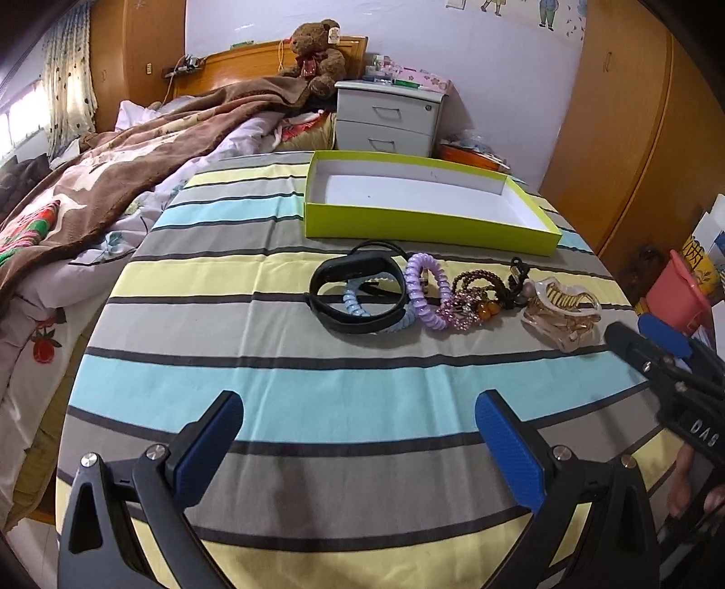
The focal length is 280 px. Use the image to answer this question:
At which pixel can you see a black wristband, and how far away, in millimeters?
(357, 290), 205 millimeters

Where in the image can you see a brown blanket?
(113, 172)

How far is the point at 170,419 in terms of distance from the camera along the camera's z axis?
0.127 metres

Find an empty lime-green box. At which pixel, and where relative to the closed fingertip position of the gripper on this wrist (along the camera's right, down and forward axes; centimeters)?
(430, 221), offset (6.4, -11.4, 10.1)

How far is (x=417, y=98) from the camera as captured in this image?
2.529ft

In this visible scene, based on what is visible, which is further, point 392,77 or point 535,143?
point 535,143

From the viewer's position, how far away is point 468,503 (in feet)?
0.372

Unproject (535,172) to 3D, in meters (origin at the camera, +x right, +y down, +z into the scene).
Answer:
(0.965, -0.757, 1.146)

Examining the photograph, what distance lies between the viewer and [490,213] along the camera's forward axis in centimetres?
30.9

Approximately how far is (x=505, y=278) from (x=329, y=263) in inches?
6.43

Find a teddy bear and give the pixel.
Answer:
(316,55)

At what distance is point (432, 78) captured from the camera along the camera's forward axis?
0.894 m

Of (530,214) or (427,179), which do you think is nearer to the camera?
(530,214)

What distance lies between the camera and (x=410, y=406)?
150 millimetres

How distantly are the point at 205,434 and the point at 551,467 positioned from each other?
0.111 meters

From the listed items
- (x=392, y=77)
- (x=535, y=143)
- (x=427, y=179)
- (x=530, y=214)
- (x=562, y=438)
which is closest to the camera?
(x=562, y=438)

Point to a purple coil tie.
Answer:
(426, 290)

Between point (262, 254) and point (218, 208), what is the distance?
4.41 inches

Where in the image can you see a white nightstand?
[389,117]

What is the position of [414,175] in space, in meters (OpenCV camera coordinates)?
(0.076, -0.184, 0.339)

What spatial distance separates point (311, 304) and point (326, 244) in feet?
0.258

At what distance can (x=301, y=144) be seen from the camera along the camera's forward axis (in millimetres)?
848

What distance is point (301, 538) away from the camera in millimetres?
98
